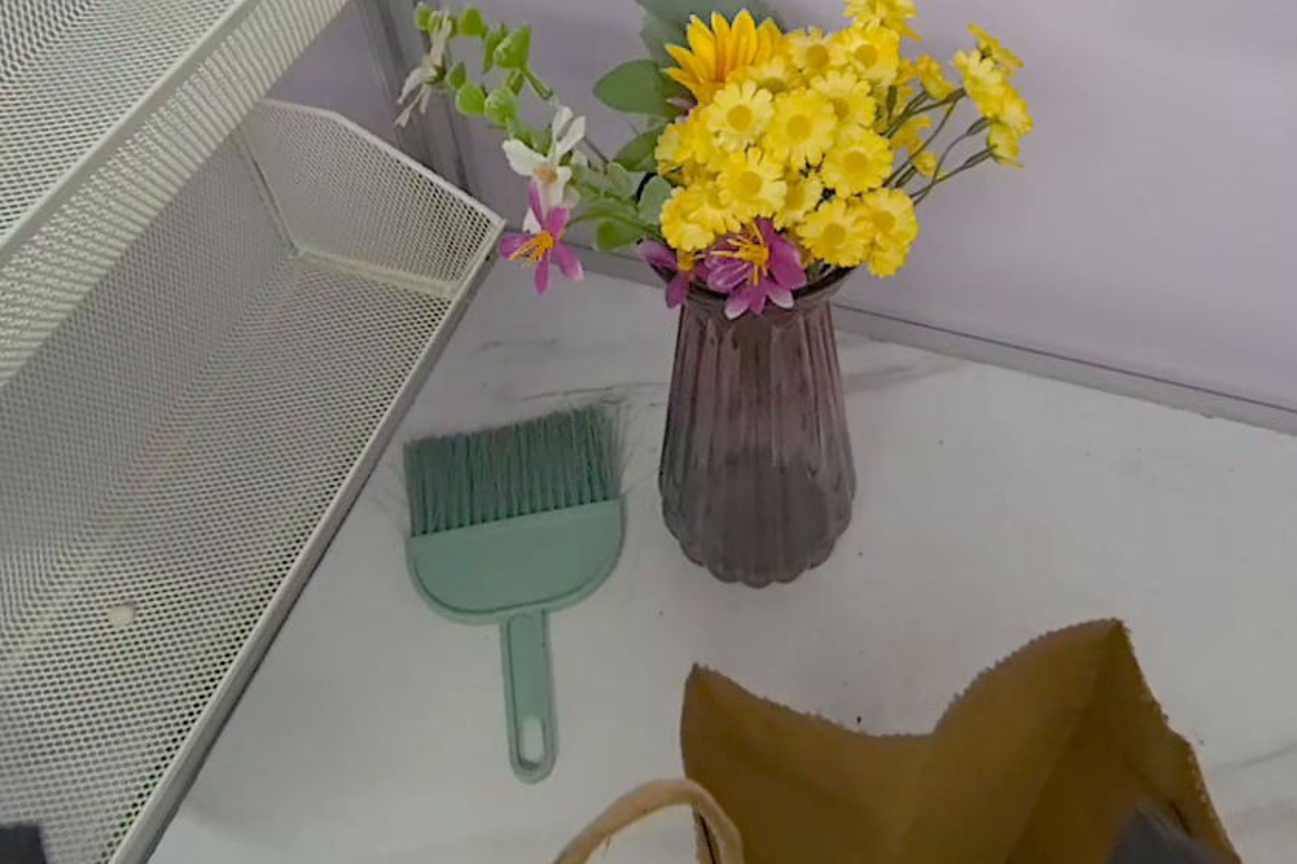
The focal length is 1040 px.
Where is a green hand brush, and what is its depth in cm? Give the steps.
Pixel: (510, 547)
Endpoints: (505, 427), (538, 779)
Size in the image = √((538 − 505)² + (779 − 427)²) = 354 px
True size ≈ 18.7 cm
Distance from the camera = focal length × true size ÷ size in the image = 1040 × 18.7 ÷ 354 = 54.9 cm
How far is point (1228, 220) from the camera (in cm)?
52.7
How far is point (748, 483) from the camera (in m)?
0.503
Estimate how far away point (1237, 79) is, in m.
0.477
